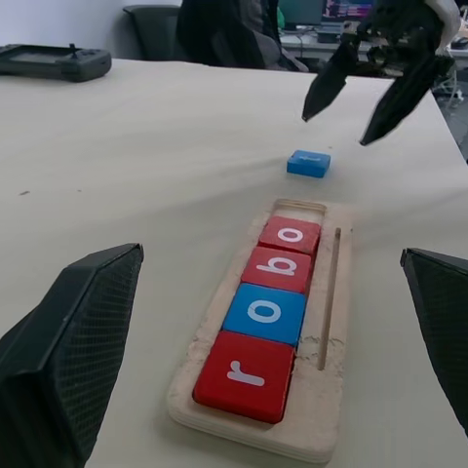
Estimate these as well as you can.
- What width must the gripper clear to close on the small blue square tile near (262, 312) (cm)? Answer in JSON.
- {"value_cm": 3.0}
- Which has more distance from the camera: the wooden tray near (306, 436) or the small blue square tile near (262, 312)? Answer in JSON.
- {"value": "small blue square tile"}
